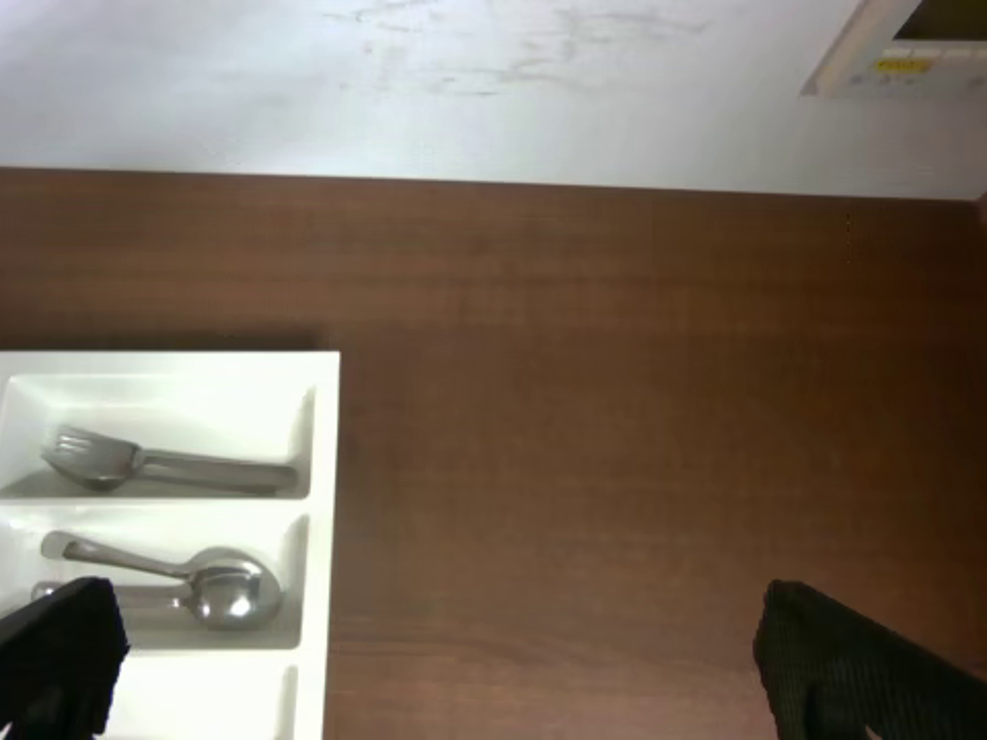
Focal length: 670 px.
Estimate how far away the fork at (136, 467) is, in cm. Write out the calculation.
Real size ~ 18.8 cm
Edges: (44, 451), (275, 493)
Apparent size = sqrt((275 - 44)**2 + (493 - 451)**2) = 235 px
Depth = focal length * real size / apparent size = 670 * 18.8 / 235 = 53.6 cm
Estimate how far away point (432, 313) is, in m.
0.595
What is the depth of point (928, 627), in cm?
50.4
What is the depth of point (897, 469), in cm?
54.8
